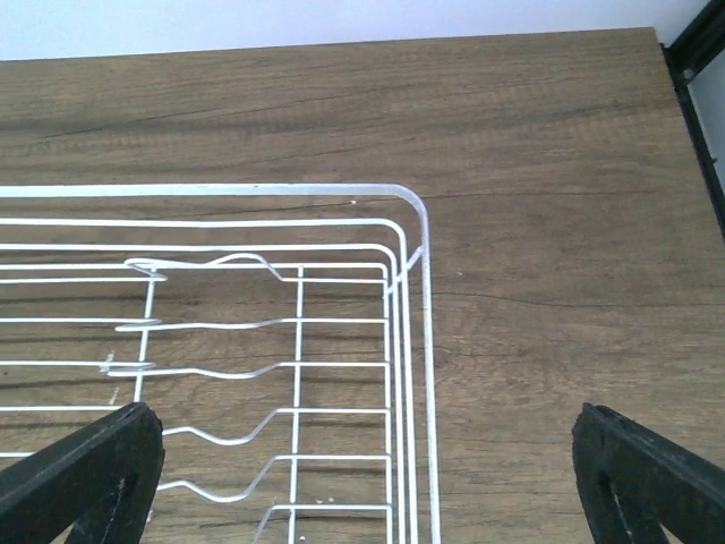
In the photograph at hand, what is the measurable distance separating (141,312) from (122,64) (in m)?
0.241

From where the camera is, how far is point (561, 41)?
16.46 inches

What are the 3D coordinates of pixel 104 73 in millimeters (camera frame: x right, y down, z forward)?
(-237, -184, 405)

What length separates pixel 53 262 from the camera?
0.351 m

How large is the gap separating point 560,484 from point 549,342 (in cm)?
9.9

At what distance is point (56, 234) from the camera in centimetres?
35.8

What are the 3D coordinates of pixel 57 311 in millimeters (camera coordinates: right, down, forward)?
(-235, 30, 339)

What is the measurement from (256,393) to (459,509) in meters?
0.163

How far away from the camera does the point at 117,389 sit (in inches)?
12.69

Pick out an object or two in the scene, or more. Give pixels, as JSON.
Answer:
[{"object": "empty white wire dish rack", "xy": [298, 362]}]

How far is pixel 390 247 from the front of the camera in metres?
0.356

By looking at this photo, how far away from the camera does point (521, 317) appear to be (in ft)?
1.112

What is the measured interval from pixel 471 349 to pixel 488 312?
32mm

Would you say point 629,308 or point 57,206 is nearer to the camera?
point 629,308

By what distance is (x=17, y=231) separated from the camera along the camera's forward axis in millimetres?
359

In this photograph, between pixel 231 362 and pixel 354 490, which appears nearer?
pixel 354 490

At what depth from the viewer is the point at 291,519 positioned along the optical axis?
29.6 centimetres

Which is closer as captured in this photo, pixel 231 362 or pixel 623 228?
pixel 231 362
